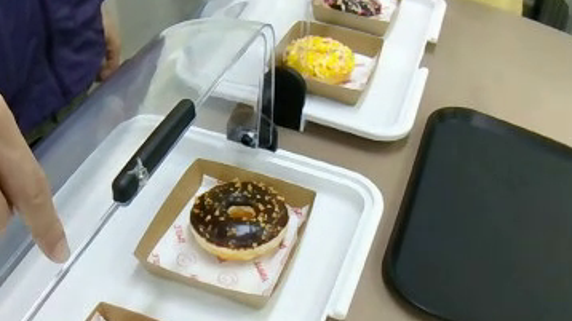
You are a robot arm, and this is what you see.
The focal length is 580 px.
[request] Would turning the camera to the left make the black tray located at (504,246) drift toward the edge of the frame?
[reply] yes
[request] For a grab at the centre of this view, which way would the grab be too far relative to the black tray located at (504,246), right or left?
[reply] left
